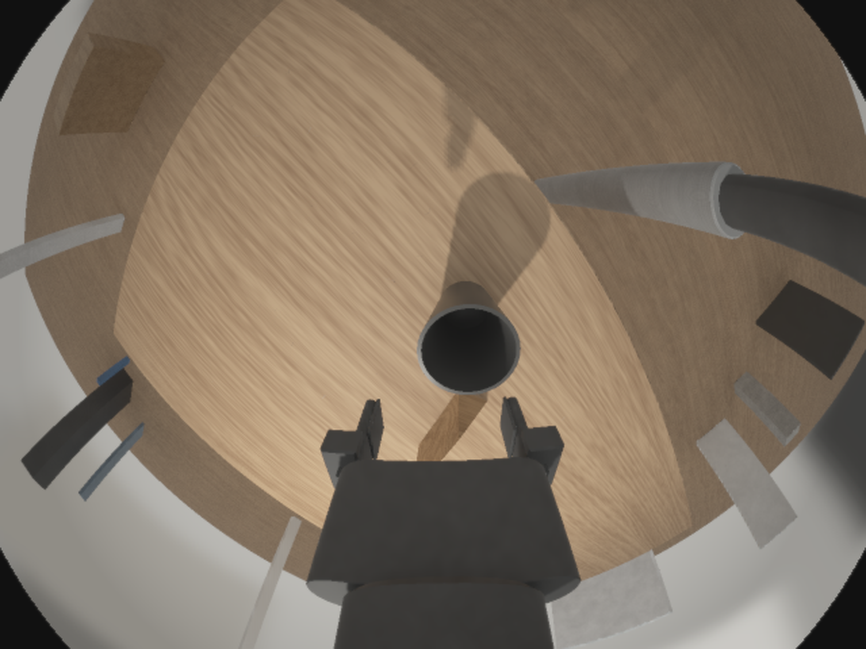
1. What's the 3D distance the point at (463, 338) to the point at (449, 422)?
0.09 metres
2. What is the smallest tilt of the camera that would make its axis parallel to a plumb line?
24°
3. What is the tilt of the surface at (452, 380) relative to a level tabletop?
83°
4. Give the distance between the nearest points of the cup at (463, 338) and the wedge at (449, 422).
0.06 metres
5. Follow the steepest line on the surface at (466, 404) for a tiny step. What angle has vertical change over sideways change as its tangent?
90°
